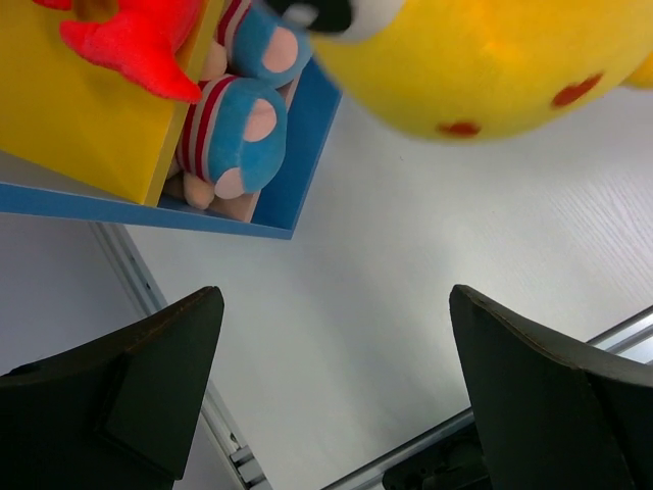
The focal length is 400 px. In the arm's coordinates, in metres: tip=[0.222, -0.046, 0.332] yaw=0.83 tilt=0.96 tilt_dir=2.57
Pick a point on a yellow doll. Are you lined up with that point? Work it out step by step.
Yellow doll: pixel (372, 41)
Spot straight below the gripper: (402, 280)
Gap right in the picture ≈ 0.023 m, ignoring height (the point only appears left of the landing spot because of the viewpoint)
Gap up in the picture ≈ 0.065 m
Picture right, in the arm's axes = (cos(yaw), sin(yaw)) = (cos(0.83), sin(0.83)) = (0.675, 0.738)
Picture up, in the arm's axes = (-sin(yaw), cos(yaw)) = (-0.738, 0.675)
Move = gap right · picture right + gap up · picture up = 0.023 · (0.675, 0.738) + 0.065 · (-0.738, 0.675) = (-0.032, 0.061) m
Goal = tip + move = (0.222, -0.046) + (-0.032, 0.061) = (0.190, 0.015) m
Distance to move = √((-0.032)² + 0.061²) = 0.069 m
Lined up (within 0.02 m)? 0.069 ≥ 0.02, so no
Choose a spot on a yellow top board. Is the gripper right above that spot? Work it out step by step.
Yellow top board: pixel (73, 117)
Spot straight below the gripper: (402, 280)
Gap right in the picture ≈ -0.167 m
Gap up in the picture ≈ 0.099 m
Picture right, in the arm's axes = (cos(yaw), sin(yaw)) = (cos(0.83), sin(0.83)) = (0.675, 0.738)
Picture up, in the arm's axes = (-sin(yaw), cos(yaw)) = (-0.738, 0.675)
Move = gap right · picture right + gap up · picture up = -0.167 · (0.675, 0.738) + 0.099 · (-0.738, 0.675) = (-0.186, -0.056) m
Goal = tip + move = (0.222, -0.046) + (-0.186, -0.056) = (0.036, -0.102) m
Distance to move = √((-0.186)² + (-0.056)²) = 0.194 m
Lined up (within 0.02 m)? 0.194 ≥ 0.02, so no
